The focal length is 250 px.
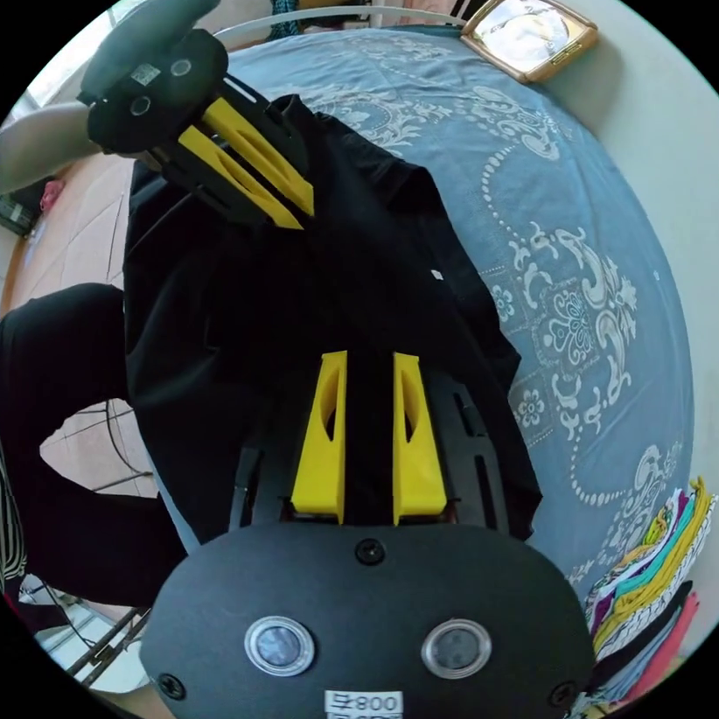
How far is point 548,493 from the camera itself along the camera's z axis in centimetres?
23.6

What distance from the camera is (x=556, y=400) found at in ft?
0.820

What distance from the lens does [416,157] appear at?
0.923ft

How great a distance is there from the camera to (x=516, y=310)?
10.23 inches

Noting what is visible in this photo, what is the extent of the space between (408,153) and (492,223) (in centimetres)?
16.2

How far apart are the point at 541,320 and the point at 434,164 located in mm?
267

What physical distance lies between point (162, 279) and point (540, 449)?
492 mm

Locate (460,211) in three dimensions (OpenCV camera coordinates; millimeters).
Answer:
(132, -197, 273)

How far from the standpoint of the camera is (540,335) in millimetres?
258

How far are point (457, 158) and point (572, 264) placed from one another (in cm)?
24.1

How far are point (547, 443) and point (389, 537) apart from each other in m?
0.310

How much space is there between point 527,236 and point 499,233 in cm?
5.3

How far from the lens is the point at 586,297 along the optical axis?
265 mm

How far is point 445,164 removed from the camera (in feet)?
0.923

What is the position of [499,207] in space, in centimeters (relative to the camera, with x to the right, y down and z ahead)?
(19.7, -21.8, 27.6)

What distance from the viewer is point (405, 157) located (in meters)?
0.283

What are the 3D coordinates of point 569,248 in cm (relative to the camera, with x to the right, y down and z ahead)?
(32.7, -17.5, 27.2)

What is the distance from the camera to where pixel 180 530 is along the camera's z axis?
0.206 meters
